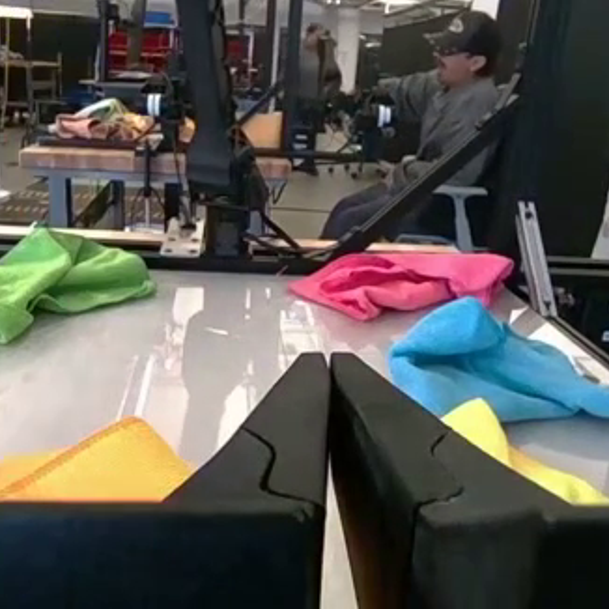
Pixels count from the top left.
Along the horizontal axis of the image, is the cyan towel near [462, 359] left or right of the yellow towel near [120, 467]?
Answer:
Right.
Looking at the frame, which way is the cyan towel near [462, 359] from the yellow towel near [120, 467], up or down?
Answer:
Up.
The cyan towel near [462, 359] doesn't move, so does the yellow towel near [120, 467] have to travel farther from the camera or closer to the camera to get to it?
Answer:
Farther.
